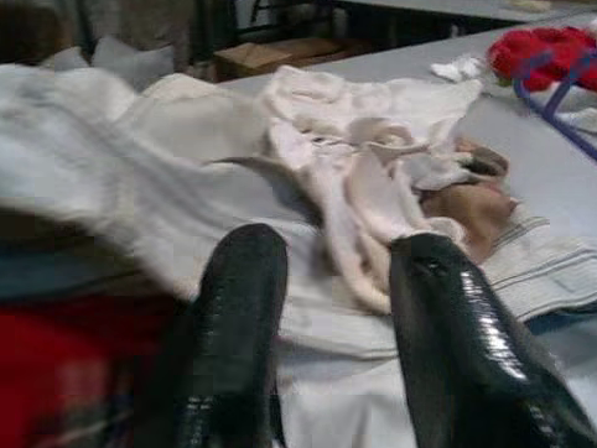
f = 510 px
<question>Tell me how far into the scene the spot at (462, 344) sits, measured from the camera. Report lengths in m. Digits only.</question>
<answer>0.065</answer>
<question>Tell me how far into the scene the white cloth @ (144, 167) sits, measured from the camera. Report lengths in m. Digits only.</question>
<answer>0.202</answer>
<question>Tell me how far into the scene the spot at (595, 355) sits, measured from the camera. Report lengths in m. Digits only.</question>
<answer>0.265</answer>
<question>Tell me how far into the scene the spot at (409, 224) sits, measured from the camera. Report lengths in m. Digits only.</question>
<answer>0.303</answer>
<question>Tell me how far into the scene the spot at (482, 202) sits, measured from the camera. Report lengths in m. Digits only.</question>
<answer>0.336</answer>
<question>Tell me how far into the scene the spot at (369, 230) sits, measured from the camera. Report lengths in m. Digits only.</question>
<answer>0.288</answer>
